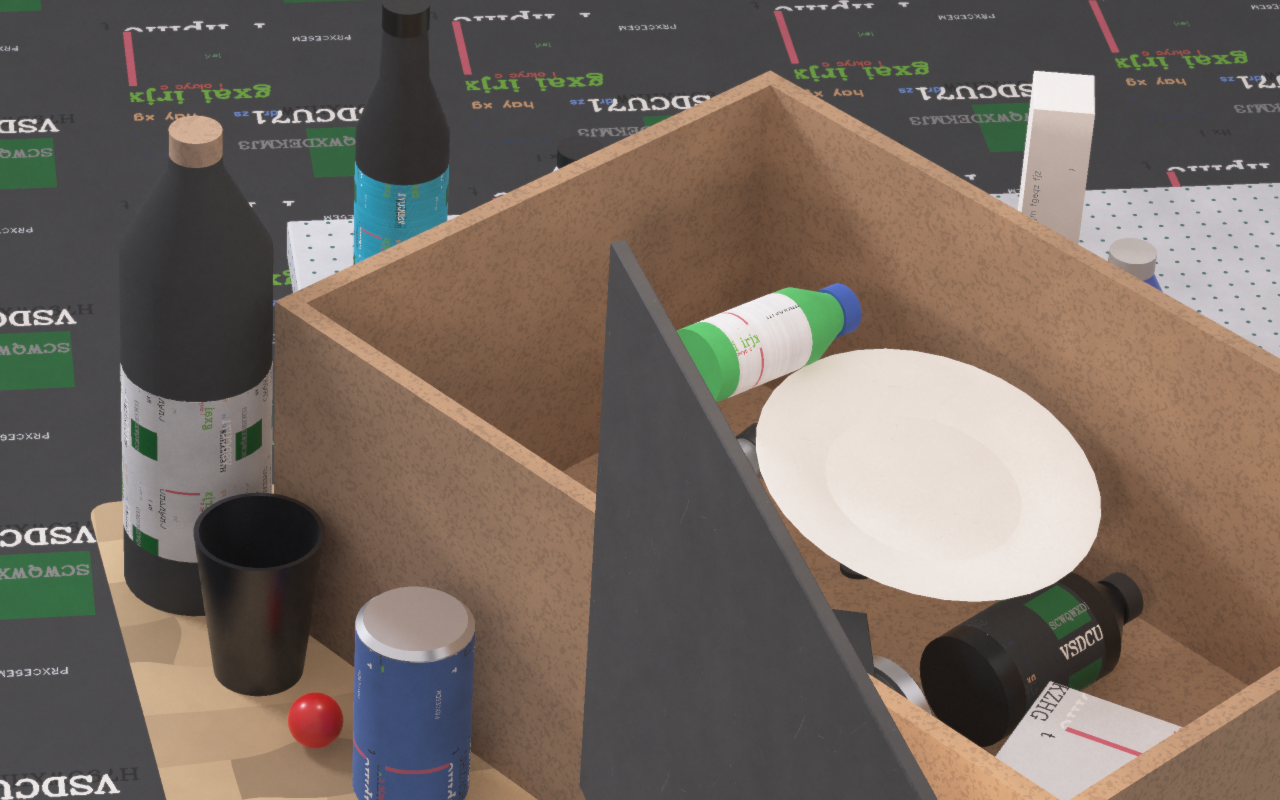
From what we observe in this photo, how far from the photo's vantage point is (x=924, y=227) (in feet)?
9.068

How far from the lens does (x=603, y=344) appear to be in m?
2.817

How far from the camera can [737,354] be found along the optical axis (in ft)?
8.594

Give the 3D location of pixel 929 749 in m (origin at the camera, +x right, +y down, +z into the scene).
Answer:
(0.146, 0.176, 2.313)

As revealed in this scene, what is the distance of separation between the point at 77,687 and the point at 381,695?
4.478 feet

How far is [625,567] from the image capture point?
230.4cm

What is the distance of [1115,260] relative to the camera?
287.3cm

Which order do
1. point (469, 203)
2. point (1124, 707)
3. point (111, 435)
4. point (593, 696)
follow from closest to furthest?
point (593, 696)
point (1124, 707)
point (111, 435)
point (469, 203)

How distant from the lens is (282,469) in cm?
265.8

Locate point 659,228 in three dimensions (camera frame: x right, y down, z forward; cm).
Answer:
(1.2, -10.5, 280.4)

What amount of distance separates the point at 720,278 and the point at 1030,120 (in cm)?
21.7

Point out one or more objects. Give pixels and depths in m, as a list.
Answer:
- can (413, 696): 2.513 m

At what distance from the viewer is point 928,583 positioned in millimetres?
2577

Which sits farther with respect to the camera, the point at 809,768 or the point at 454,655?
the point at 454,655

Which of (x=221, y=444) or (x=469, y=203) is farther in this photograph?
(x=469, y=203)

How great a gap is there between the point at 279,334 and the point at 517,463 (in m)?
0.199

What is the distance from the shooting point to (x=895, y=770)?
6.358ft

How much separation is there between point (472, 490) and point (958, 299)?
0.389m
